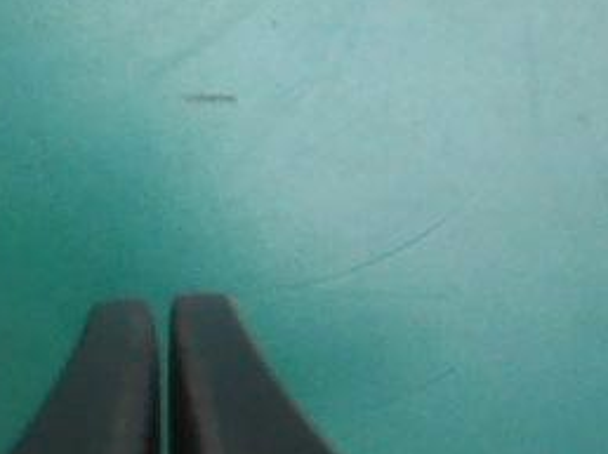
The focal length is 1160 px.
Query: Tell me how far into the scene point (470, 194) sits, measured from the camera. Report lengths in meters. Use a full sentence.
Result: Point (470, 194) sits 0.217 m from the camera.
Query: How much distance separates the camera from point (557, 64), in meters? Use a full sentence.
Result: The depth of point (557, 64) is 0.218 m.
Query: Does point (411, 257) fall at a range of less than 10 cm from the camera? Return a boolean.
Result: false
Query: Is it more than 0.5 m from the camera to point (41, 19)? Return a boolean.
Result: false
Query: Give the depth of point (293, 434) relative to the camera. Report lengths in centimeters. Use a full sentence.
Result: Point (293, 434) sits 9.2 cm from the camera.
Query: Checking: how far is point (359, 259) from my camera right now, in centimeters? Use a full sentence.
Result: The camera is separated from point (359, 259) by 21.4 cm.
